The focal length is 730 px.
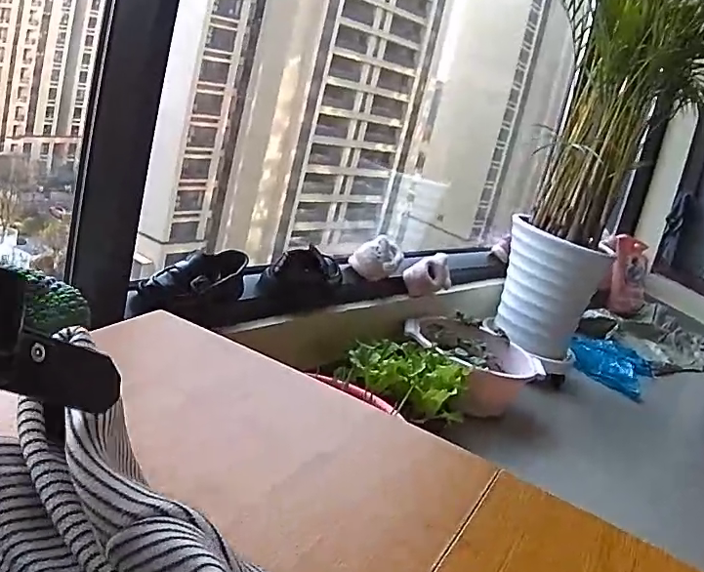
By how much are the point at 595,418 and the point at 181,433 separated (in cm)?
186.7

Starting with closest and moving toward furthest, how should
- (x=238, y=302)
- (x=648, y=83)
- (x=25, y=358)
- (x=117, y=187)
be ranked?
1. (x=25, y=358)
2. (x=117, y=187)
3. (x=238, y=302)
4. (x=648, y=83)

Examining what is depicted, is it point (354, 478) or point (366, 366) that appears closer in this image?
point (354, 478)

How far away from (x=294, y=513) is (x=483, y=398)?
1.42 meters

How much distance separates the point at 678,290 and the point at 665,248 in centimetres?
24.3

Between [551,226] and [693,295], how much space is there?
203.6 cm

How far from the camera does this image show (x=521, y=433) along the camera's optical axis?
176.5 cm

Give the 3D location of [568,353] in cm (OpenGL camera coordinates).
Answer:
(68.1, -18.8, -221.0)

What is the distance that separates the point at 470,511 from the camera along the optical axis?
1.232ft

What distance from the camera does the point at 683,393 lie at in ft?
8.34

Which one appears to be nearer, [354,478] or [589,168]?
[354,478]

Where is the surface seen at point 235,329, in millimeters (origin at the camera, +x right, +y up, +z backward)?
(-217, -81, -1357)

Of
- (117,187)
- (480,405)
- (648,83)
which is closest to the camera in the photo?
(117,187)

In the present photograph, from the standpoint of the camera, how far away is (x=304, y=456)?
0.38m

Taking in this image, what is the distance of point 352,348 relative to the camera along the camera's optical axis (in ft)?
5.48

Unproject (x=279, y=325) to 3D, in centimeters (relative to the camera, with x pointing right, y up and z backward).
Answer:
(-14.3, -7.8, -144.2)

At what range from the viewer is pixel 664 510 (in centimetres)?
160.6

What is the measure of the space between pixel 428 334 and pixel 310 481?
4.877 feet

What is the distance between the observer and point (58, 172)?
1.09m

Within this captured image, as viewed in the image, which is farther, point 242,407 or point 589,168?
point 589,168

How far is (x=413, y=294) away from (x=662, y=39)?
3.419 ft

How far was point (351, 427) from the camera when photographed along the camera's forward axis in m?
0.43

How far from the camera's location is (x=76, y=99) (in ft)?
3.52
